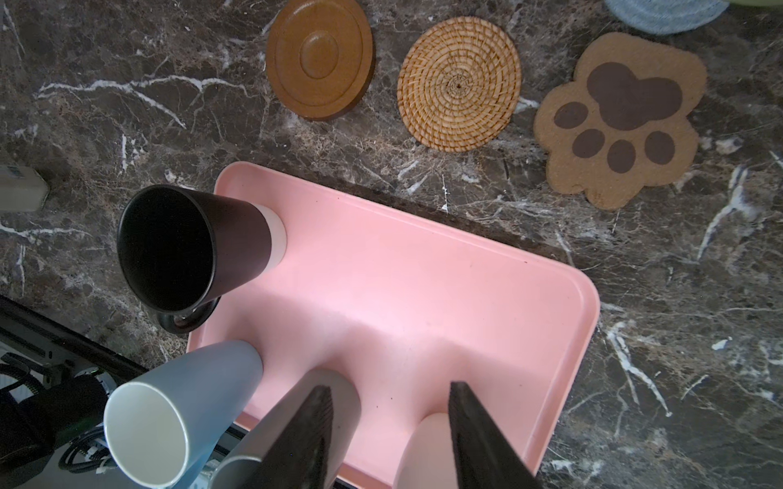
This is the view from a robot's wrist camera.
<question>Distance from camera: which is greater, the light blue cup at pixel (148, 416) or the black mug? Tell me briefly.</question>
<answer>The light blue cup sits farther back.</answer>
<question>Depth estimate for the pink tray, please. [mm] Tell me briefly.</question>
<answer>Approximately 272 mm.</answer>
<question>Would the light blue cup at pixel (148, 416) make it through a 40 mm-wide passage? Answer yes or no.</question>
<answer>no</answer>
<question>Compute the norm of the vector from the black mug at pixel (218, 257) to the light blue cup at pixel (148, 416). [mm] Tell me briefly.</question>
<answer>roughly 160 mm</answer>
